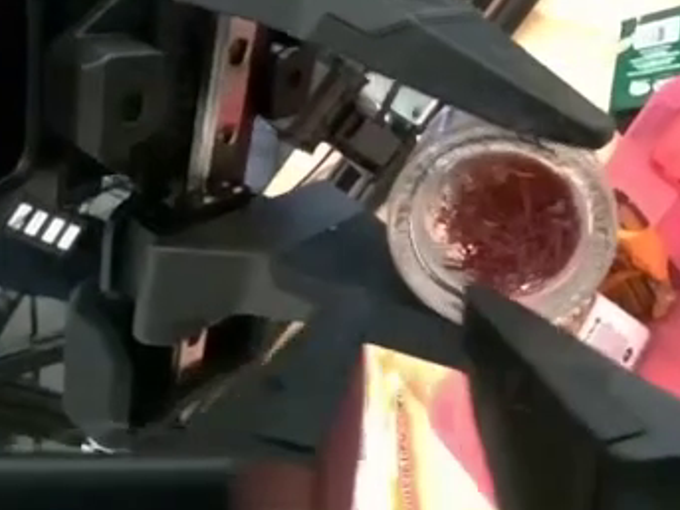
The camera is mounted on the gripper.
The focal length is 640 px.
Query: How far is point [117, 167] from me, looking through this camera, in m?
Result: 0.134 m
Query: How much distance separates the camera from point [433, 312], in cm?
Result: 12.5 cm
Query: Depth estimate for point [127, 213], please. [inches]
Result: 5.7 in
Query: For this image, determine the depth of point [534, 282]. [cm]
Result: 11.5 cm
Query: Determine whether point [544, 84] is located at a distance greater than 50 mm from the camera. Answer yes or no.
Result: yes
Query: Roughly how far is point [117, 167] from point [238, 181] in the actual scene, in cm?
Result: 3.3 cm
